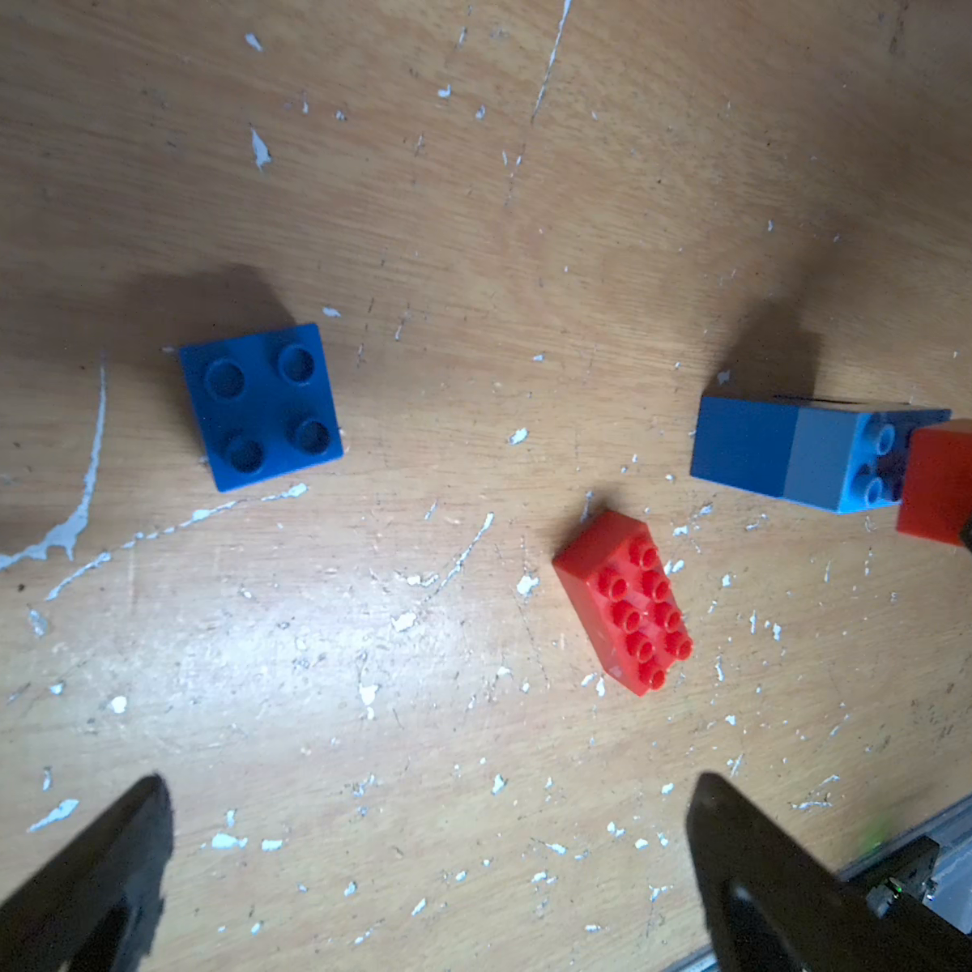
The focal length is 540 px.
| the longer red lego brick at (607, 564) z distance from camera | 7.8in |
| range to the blue brick at (256, 379) | 5.0in |
| true width of the blue brick at (256, 379) | 1.3in |
| measured distance the longer red lego brick at (607, 564) to the blue brick at (256, 379) | 5.4in |
